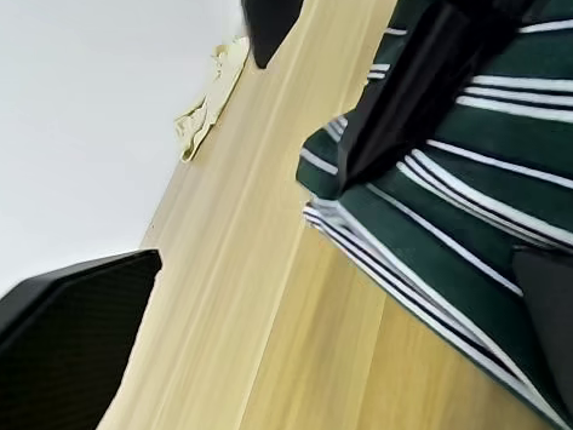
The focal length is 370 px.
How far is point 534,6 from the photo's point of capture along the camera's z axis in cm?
11.6

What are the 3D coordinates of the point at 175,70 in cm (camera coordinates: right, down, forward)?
(-20.1, -26.4, 69.7)

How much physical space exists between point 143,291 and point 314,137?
125 millimetres

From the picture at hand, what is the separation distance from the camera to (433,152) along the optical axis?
135 millimetres

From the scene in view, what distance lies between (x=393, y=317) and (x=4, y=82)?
67.7 centimetres

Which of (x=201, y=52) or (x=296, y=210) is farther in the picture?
(x=201, y=52)

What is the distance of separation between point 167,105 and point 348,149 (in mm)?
615

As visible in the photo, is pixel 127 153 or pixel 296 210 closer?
pixel 296 210

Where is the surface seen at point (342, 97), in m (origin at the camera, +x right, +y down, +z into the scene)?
(0.037, -0.077, 0.236)

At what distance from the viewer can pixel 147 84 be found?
67.6 cm

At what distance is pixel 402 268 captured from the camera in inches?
5.01

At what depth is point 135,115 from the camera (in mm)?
669

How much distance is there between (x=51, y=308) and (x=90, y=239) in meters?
0.641

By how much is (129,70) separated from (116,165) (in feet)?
0.540

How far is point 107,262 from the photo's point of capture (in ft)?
0.261

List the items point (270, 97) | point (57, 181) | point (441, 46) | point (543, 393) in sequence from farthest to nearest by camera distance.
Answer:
point (57, 181)
point (270, 97)
point (441, 46)
point (543, 393)

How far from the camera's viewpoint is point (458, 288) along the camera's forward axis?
0.109 metres

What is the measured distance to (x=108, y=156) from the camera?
2.133 feet

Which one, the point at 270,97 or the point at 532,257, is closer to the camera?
the point at 532,257

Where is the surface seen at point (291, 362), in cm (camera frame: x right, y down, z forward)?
(0.3, 7.0, 17.3)

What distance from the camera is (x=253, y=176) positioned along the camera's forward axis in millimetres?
325

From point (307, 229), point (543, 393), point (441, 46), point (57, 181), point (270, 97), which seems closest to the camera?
point (543, 393)

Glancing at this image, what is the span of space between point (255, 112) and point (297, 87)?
3.62 inches
